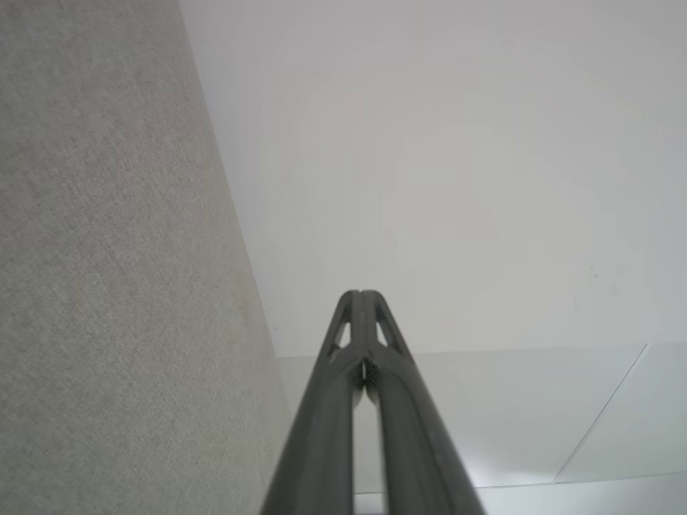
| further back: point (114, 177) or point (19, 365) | point (114, 177) |
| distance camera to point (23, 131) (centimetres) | 15 |
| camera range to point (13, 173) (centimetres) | 15 |
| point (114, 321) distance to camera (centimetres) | 20 |
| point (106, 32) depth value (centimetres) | 20 |
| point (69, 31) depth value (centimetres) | 17 |
